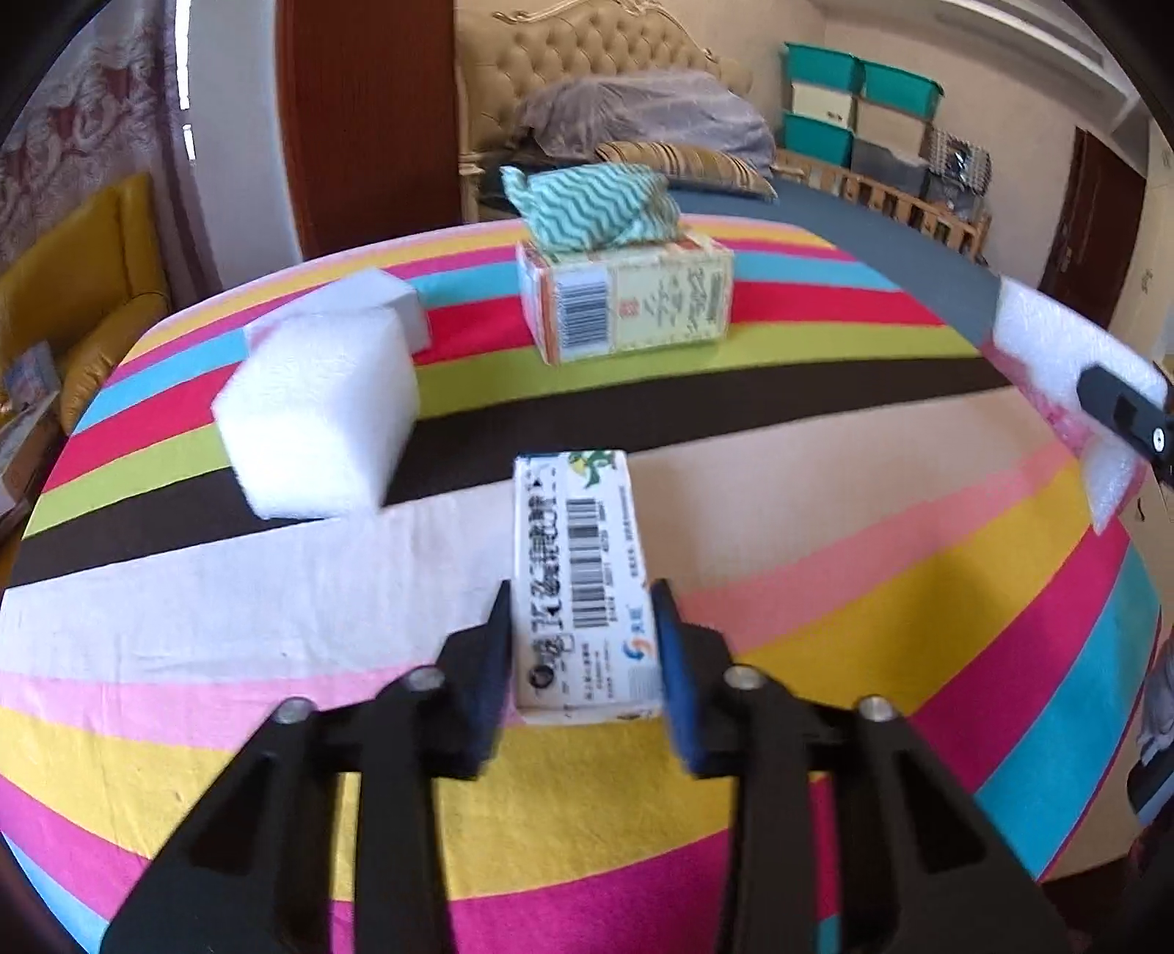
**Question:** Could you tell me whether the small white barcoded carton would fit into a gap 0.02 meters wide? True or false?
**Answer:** false

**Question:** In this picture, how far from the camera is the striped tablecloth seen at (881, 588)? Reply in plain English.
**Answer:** It's about 0.13 meters away.

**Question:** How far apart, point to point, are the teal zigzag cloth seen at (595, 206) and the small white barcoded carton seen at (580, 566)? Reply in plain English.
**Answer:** Approximately 0.15 meters.

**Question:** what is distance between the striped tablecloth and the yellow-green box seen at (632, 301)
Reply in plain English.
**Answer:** Best guess: 0.16 meters.

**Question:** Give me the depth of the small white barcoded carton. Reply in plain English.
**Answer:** Its depth is about 0.11 meters.

